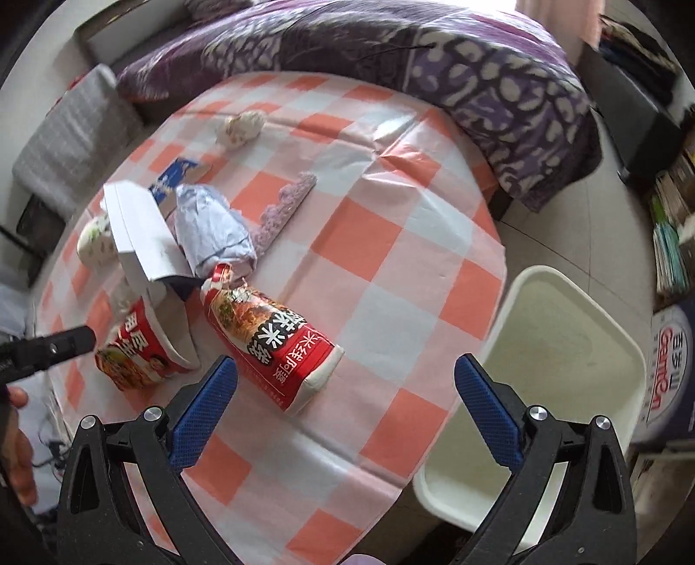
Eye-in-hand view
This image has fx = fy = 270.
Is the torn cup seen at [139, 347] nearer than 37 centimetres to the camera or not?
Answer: yes
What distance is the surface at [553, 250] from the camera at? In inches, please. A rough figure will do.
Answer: 19 inches
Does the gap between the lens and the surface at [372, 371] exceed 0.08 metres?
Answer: yes
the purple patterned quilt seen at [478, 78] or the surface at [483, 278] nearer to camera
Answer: the surface at [483, 278]
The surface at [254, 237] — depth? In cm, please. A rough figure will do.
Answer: 23 centimetres
